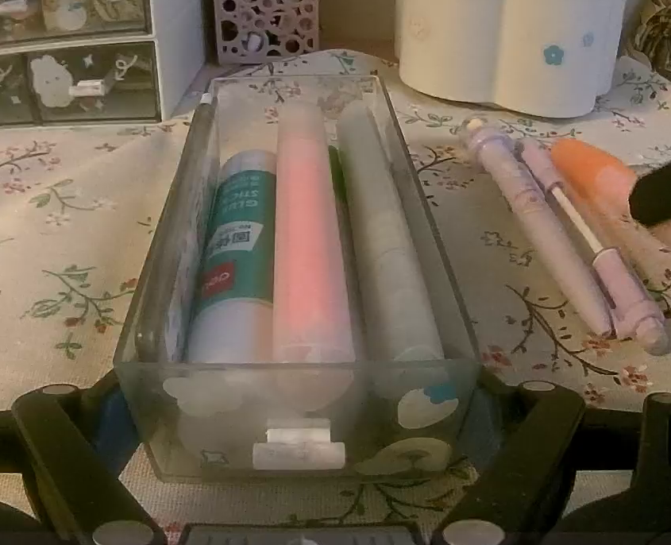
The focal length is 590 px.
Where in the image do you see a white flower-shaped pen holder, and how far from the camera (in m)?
[510,29], 0.273 m

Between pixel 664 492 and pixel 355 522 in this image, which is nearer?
pixel 664 492

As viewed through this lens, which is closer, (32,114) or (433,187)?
(433,187)

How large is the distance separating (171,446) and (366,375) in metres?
0.043

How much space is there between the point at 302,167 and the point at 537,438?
0.114m

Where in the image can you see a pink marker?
(310, 243)

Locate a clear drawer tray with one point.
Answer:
(450, 267)

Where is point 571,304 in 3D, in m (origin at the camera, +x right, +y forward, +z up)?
(0.078, 0.185, -0.012)

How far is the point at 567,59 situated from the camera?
272 mm

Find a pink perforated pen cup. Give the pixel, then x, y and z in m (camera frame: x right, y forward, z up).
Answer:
[264,1], at (-0.043, 0.335, 0.166)

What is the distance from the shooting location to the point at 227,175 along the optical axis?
0.179 metres

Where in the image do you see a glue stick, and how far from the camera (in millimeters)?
[237, 258], 143 millimeters

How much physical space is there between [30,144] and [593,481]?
10.78 inches

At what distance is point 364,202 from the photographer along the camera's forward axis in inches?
6.56

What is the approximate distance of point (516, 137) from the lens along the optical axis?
0.284 m

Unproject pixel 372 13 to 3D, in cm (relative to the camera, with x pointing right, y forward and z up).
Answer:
(2.8, 39.0, 18.2)

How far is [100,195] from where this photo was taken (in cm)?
22.5

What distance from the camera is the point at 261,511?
0.127 m

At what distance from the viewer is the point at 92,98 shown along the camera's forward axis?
0.896 ft

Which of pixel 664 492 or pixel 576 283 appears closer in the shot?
pixel 664 492

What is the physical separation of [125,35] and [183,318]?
0.189 m

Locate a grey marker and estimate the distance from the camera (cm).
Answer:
[387,236], 15.1 cm

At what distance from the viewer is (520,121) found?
299mm
